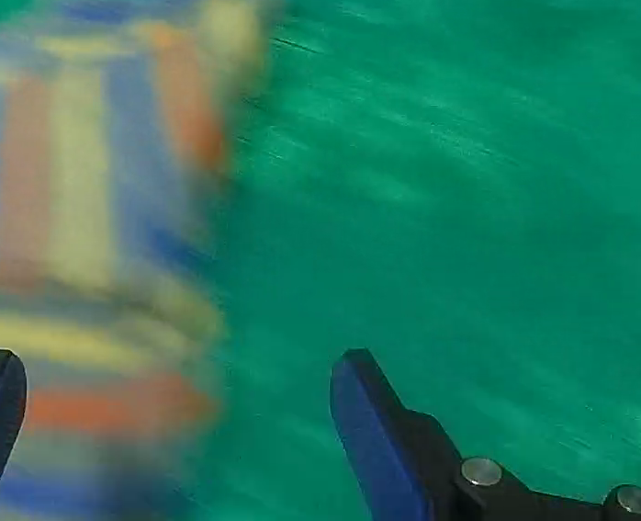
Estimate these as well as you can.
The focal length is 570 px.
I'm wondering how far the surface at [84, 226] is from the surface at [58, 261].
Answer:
0.016m
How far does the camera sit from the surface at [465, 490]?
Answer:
0.078m
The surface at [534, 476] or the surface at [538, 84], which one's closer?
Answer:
the surface at [534, 476]
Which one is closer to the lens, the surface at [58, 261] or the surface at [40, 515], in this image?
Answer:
the surface at [40, 515]
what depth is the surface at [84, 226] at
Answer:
0.178m
